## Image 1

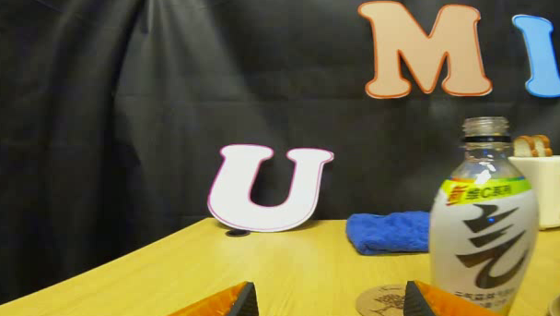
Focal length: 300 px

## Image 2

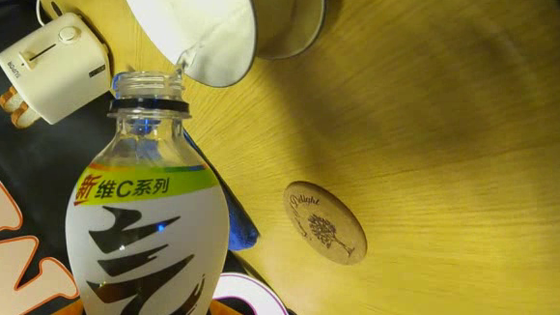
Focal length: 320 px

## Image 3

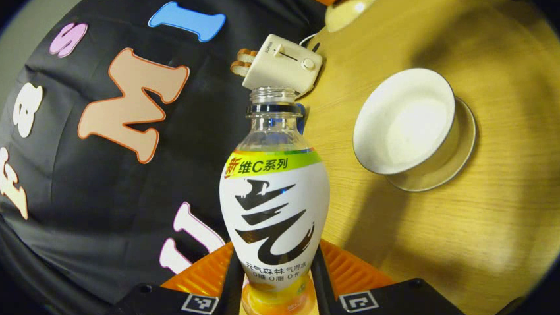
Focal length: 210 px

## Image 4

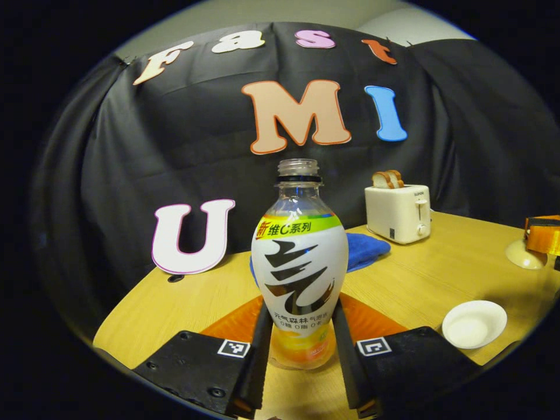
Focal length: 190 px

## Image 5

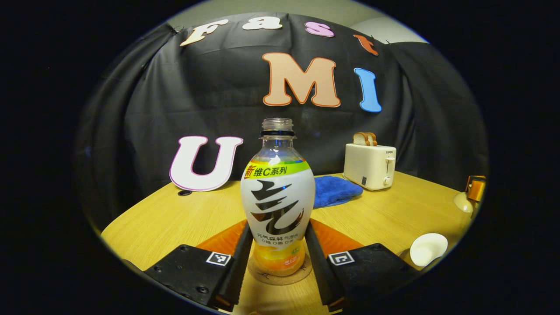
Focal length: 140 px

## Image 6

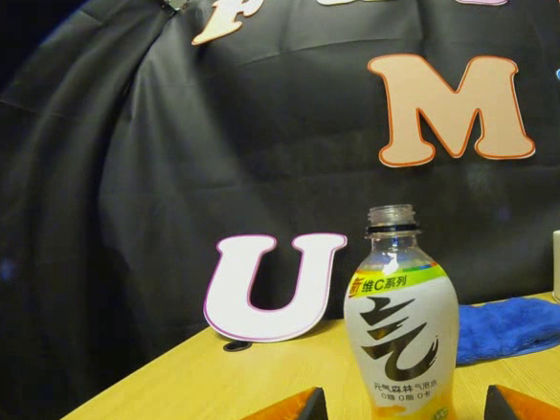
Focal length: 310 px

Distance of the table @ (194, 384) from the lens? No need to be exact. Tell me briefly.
0.37 meters, roughly.

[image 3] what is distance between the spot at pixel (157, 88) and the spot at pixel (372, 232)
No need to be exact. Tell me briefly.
Estimated: 0.73 meters.

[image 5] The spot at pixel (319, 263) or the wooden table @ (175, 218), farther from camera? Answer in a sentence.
The wooden table @ (175, 218) is the farther one.

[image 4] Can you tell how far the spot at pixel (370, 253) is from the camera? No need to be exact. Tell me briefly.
0.37 meters, roughly.

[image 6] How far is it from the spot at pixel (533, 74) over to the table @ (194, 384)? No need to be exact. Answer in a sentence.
The distance is about 1.04 meters.

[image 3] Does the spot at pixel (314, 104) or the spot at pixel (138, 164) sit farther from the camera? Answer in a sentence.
The spot at pixel (138, 164) lies farther out.

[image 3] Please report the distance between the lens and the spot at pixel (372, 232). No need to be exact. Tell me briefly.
Roughly 0.17 meters.

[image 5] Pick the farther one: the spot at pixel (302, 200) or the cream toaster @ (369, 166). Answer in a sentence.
I think the cream toaster @ (369, 166).

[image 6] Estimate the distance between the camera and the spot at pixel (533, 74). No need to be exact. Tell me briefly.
0.53 meters.

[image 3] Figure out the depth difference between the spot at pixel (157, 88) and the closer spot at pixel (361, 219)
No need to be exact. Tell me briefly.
Close to 0.40 meters.

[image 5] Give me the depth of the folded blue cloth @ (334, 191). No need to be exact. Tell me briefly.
About 0.36 meters.

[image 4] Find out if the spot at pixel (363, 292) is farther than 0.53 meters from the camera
No

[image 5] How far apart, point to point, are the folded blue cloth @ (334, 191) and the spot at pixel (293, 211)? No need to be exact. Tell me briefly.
Best guess: 0.31 meters.

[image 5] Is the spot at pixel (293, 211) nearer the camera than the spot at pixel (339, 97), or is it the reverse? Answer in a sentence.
That would be the spot at pixel (293, 211).

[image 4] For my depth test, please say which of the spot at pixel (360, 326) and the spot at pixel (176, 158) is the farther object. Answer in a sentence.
I'd go with the spot at pixel (176, 158).

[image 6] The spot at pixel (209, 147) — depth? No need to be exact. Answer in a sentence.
Its depth is about 0.76 meters.

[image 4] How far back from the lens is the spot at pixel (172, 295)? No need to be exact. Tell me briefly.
Around 0.36 meters.

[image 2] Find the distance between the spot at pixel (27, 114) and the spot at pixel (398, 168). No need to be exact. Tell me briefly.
Roughly 0.56 meters in a straight line.

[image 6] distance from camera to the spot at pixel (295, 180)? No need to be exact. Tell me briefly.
Roughly 0.70 meters.

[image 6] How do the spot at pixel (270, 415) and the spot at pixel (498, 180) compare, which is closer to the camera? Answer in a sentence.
The spot at pixel (270, 415) is closer to the camera.

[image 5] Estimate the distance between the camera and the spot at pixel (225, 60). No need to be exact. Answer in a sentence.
The depth is 0.48 meters.

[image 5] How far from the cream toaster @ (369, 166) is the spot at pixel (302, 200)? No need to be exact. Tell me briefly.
Roughly 0.41 meters in a straight line.

